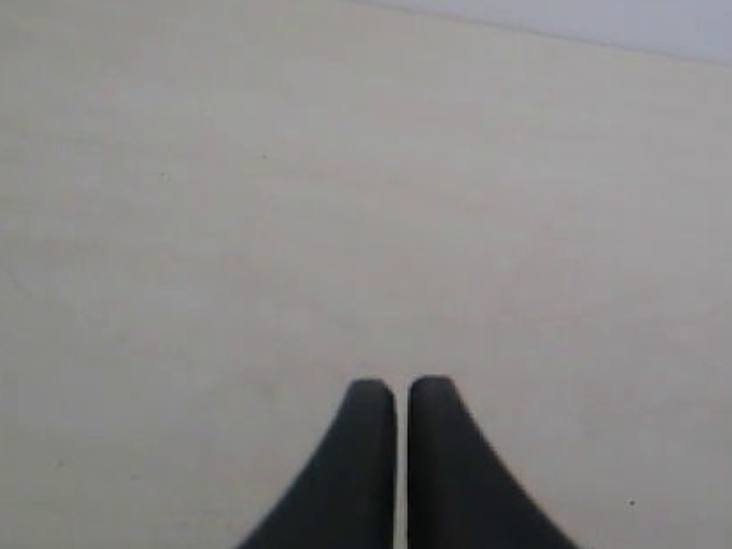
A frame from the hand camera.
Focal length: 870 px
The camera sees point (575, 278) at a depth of 0.440 meters.
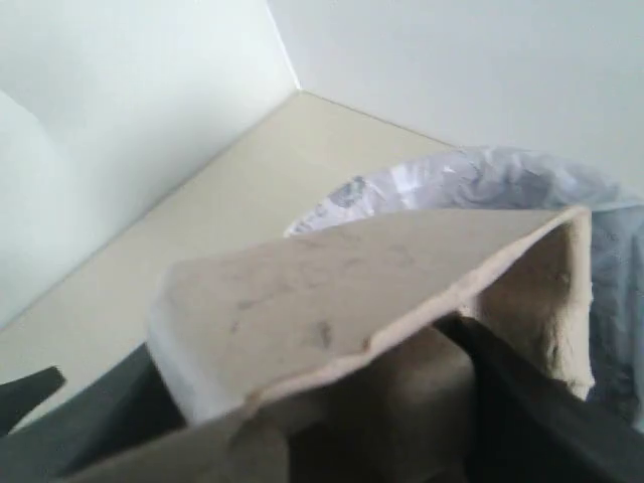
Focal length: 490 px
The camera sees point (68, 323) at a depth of 0.743 meters.
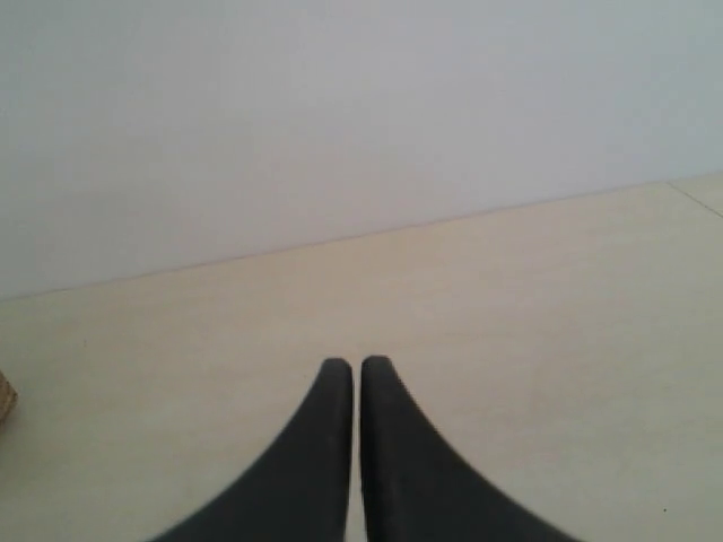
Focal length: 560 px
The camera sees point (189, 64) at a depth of 0.591 meters.
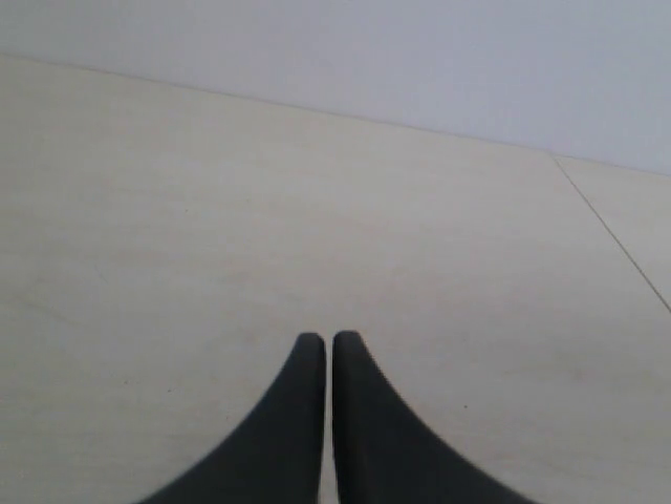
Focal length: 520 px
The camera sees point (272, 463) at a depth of 0.068 meters.
